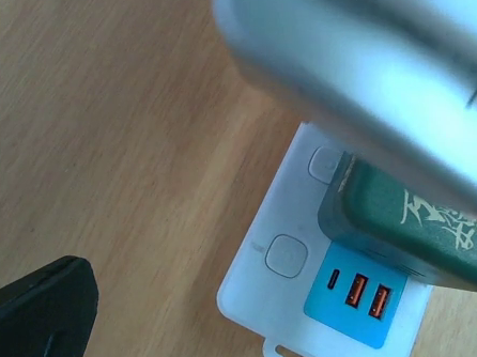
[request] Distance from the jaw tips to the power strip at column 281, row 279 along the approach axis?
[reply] I'd say 5.3 centimetres.
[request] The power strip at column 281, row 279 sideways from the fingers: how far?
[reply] It comes to 0.4 centimetres to the left.
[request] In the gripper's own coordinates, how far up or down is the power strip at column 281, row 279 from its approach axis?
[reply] It's 5.2 centimetres down.
